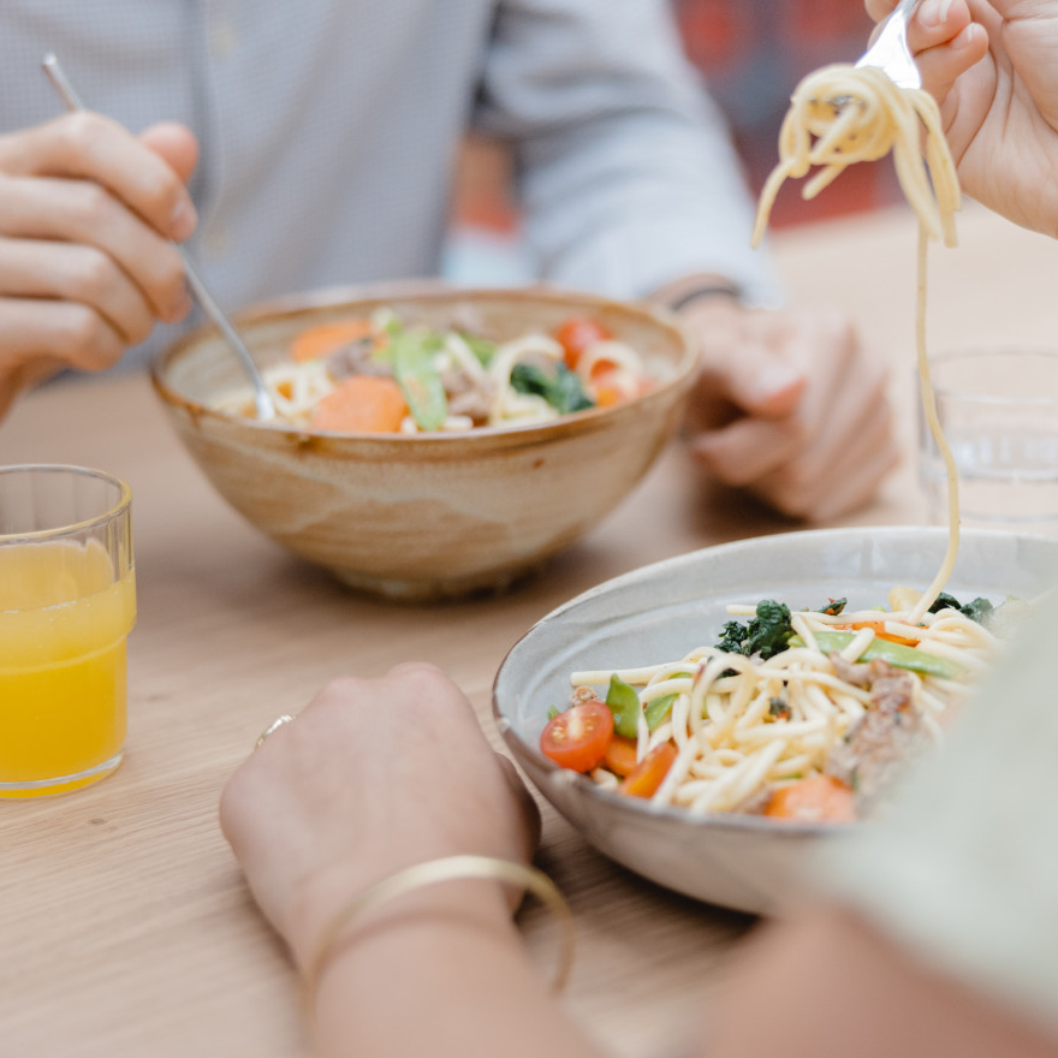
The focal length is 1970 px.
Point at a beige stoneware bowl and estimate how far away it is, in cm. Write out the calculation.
Location: (427, 479)
Opposite edges: (189, 451), (676, 427)
Size in pixels = √((676 − 189)² + (451 − 427)²) = 488 px
Actual size ≈ 17.6 cm
Depth = focal length × actual size ÷ size in pixels = 1970 × 17.6 ÷ 488 = 71.0 cm
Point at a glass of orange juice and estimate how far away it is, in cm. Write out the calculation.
Location: (19, 622)
Opposite edges: (7, 467), (35, 796)
Size in pixels = √((35 − 7)² + (796 − 467)²) = 330 px
Actual size ≈ 10.3 cm
Depth = focal length × actual size ÷ size in pixels = 1970 × 10.3 ÷ 330 = 61.5 cm
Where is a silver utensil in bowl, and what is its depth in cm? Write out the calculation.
Location: (186, 262)
Opposite edges: (43, 60), (275, 411)
Size in pixels = √((275 − 43)² + (411 − 60)²) = 421 px
Actual size ≈ 16.0 cm
Depth = focal length × actual size ÷ size in pixels = 1970 × 16.0 ÷ 421 = 74.9 cm
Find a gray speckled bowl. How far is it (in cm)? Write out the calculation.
Location: (694, 622)
Opposite edges: (547, 796), (1056, 539)
Size in pixels = √((1056 − 547)² + (796 − 539)²) = 570 px
Actual size ≈ 18.4 cm
Depth = focal length × actual size ÷ size in pixels = 1970 × 18.4 ÷ 570 = 63.6 cm
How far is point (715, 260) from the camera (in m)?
1.028
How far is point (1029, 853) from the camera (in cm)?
35.2
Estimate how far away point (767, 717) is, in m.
0.598
